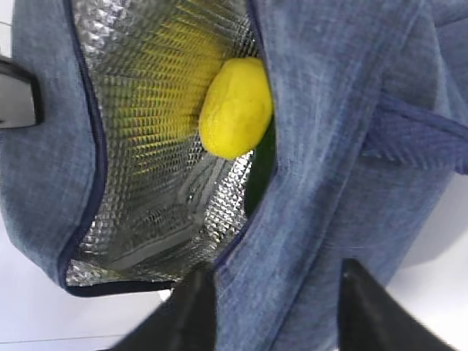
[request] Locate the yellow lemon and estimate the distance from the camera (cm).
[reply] (236, 107), 28 cm
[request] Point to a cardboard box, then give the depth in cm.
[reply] cardboard box not visible
